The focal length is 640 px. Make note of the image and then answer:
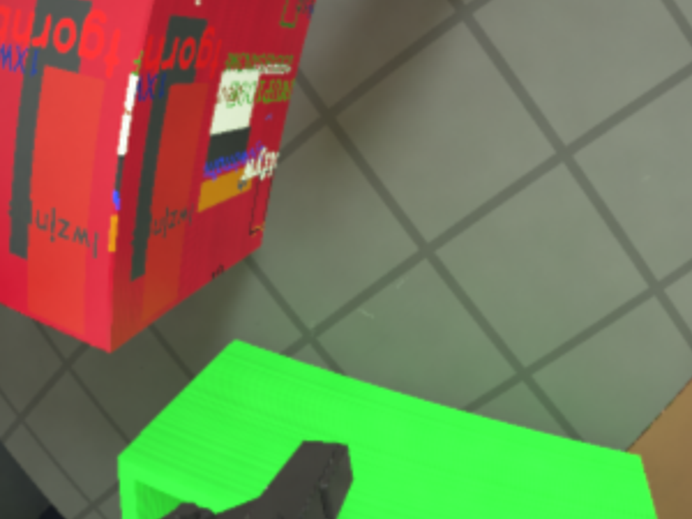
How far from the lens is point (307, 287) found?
23.5 cm

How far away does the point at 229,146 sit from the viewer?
0.18 m

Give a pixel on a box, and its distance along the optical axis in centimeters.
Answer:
(70, 49), 12.9 centimeters

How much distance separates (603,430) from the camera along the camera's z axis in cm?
21.9

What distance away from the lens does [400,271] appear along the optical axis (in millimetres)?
223

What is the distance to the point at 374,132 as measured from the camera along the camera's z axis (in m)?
0.21

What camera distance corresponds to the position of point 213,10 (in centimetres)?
14.6

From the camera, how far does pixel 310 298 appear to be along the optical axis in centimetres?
23.6

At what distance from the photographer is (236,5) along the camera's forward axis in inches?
6.13
